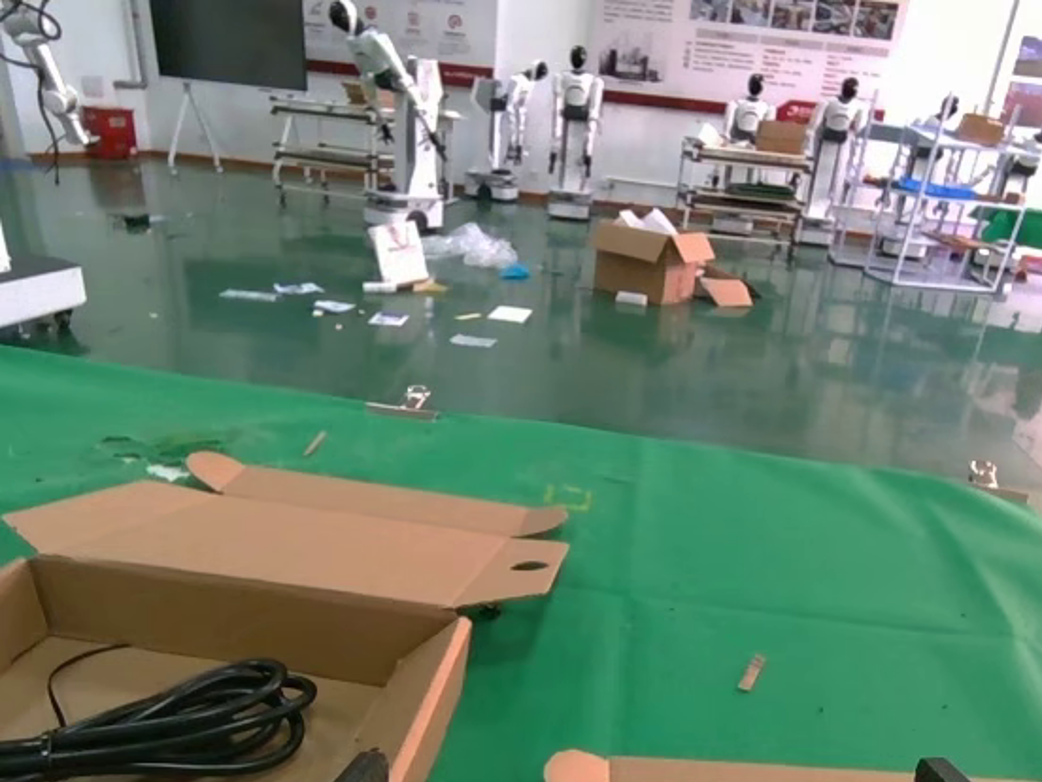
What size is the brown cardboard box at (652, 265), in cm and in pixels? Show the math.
Real size: about 57.1 cm
Edges: (597, 258), (697, 271)
Size in the image = sqrt((697 - 597)^2 + (271 - 258)^2) = 101 px
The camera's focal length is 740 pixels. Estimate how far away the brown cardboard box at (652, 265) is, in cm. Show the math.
Distance = focal length * real size / size in the image = 740 * 57.1 / 101 = 418.4 cm
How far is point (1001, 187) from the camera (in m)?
5.09
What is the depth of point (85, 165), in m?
5.92
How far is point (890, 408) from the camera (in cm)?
313.9
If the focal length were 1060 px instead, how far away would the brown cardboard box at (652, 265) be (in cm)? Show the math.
Distance = focal length * real size / size in the image = 1060 * 57.1 / 101 = 599.3 cm
